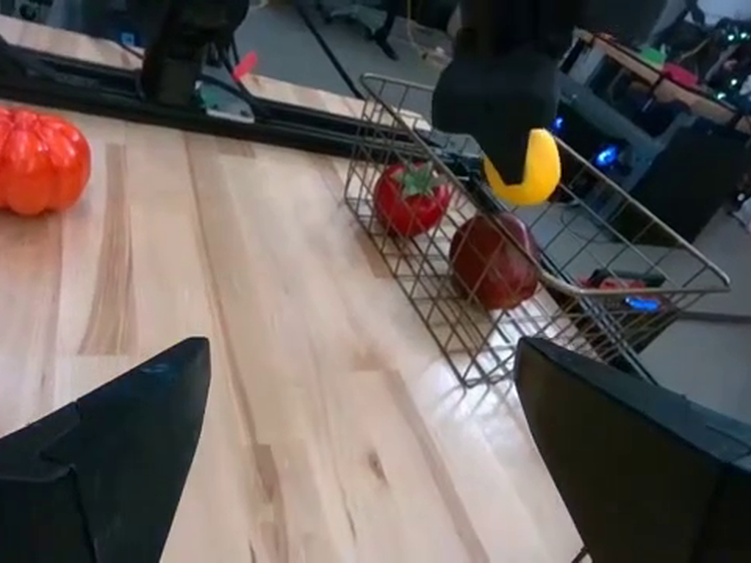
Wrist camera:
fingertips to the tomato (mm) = 369
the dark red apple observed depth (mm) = 427
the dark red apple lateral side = right
